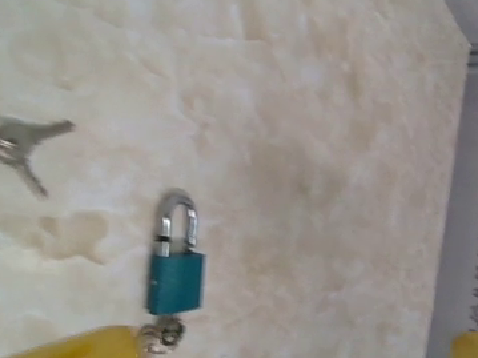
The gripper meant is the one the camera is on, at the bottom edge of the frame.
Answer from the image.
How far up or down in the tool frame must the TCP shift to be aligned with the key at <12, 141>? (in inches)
The gripper should go 0.9 inches down.
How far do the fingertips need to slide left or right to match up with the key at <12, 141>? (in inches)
That's 5.1 inches to the left.
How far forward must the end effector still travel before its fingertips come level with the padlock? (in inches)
7.1 inches from the fingertips.
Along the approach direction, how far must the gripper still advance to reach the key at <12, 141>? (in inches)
About 5.9 inches.
